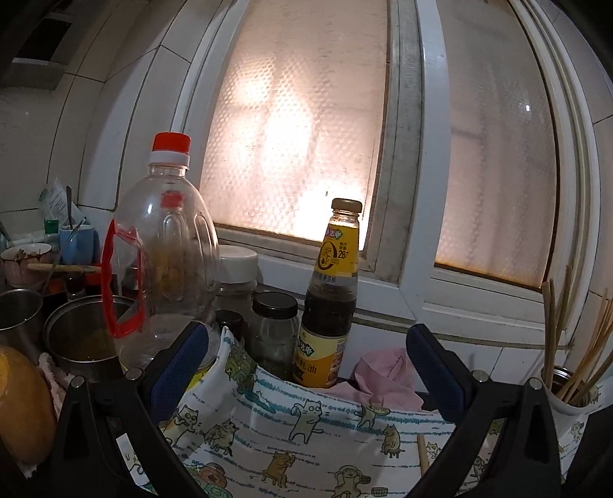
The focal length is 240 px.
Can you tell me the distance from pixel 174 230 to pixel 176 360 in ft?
0.341

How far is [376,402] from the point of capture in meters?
0.224

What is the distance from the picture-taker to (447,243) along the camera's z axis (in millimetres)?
325

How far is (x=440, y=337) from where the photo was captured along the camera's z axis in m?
0.257

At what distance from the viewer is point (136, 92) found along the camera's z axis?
0.248m

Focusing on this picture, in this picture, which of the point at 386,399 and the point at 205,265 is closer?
the point at 205,265

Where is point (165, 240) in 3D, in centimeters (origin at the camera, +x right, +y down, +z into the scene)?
(-9.7, -1.1, 14.4)

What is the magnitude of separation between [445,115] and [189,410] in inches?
15.66

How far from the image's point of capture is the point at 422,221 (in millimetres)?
248

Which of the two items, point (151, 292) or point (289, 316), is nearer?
point (151, 292)

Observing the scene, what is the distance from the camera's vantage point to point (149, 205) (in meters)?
0.134

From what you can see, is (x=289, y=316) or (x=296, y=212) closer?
(x=289, y=316)

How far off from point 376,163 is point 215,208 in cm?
26.3

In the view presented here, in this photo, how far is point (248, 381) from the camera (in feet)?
0.672

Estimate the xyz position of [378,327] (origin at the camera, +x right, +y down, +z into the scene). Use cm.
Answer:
(9.4, 9.1, 28.0)

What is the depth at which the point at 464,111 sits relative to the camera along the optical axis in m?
0.272

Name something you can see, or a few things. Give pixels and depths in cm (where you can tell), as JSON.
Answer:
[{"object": "sauce bottle", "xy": [331, 303], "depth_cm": 23.4}, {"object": "pink rag", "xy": [387, 377], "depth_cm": 23.4}, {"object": "steel pot", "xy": [80, 335]}, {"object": "red cap", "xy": [172, 142], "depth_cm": 13.2}]

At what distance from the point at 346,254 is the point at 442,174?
154 millimetres
